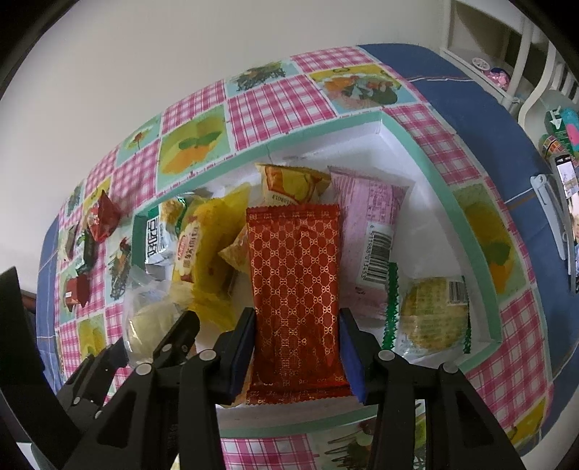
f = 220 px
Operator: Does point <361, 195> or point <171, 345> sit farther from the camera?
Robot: Point <361, 195>.
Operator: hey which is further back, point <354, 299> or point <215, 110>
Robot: Point <215, 110>.
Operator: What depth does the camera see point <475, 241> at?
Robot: About 4.9 in.
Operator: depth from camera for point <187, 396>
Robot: About 2.1 in.
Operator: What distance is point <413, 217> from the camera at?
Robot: About 6.6 in.
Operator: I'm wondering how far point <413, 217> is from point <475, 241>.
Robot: About 2.3 in.
